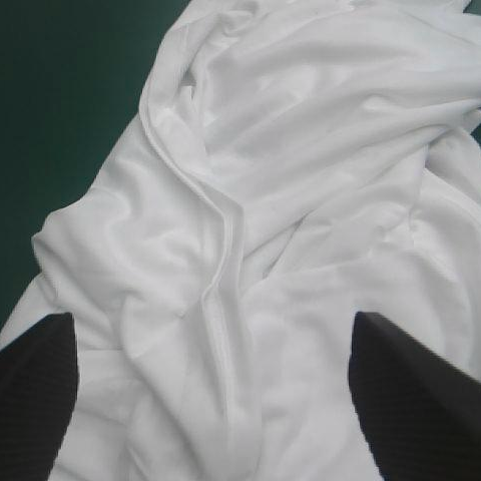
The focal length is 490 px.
Compute the lateral displacement of the wrinkled T-shirt at pixel 286,200 from the center of the fingertips. In centimetres, please. -> right by 5 cm
Project the fingertip-to-wrinkled T-shirt at pixel 286,200 vector onto the approach axis: how long is it? In centimetres, please. -> roughly 21 cm
